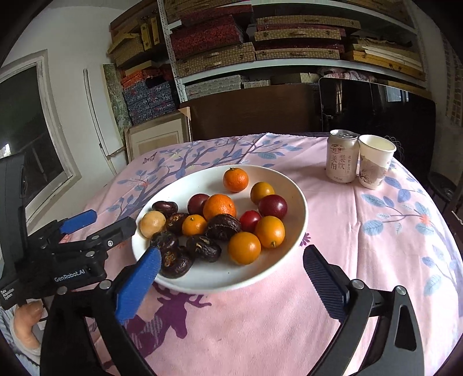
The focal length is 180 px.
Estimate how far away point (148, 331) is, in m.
0.145
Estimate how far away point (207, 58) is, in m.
0.874
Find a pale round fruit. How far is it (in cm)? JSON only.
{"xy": [152, 223], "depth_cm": 23.2}
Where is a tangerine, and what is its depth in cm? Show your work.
Position in the image: (236, 179)
Opposite edges: (222, 180), (249, 180)
Span in pixels = 249 - 222 = 27 px
Real span: about 4.5 cm
Depth = focal length * real span / span in pixels = 180 * 4.5 / 27 = 30.0 cm
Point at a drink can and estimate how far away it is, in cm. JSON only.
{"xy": [341, 156], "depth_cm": 26.2}
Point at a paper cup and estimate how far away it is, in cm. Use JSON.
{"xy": [375, 162], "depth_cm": 22.1}
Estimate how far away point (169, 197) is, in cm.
31.8
